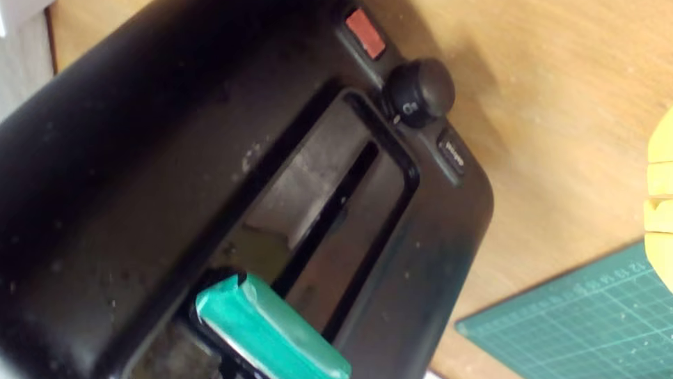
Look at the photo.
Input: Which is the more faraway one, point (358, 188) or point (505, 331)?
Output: point (505, 331)
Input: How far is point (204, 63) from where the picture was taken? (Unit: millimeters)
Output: 227
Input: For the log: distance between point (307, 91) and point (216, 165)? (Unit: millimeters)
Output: 63
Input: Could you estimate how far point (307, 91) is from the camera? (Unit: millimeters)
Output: 253
